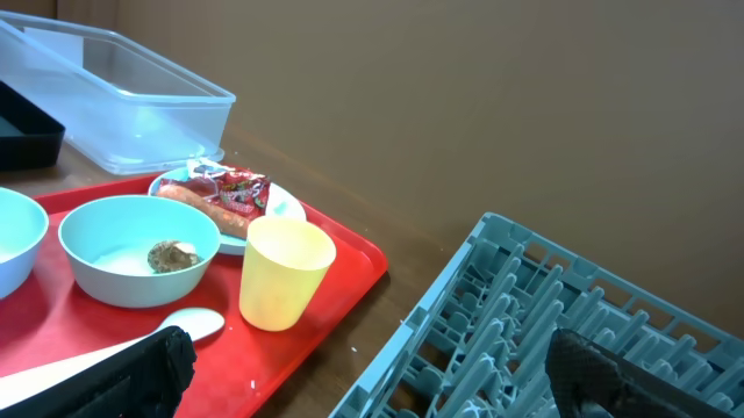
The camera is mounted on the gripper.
Input: Turning the picture 90 degrees clockwise into portrait, which half would hold the carrot at (230, 222), the top or bottom?
Output: top
Input: Could the gripper sweep through the whole right half of the photo and hit the small brown food scrap at (171, 256)?
Output: no
Input: Is a left pan the correct fix for the carrot at (230, 222) being off-centre?
Output: yes
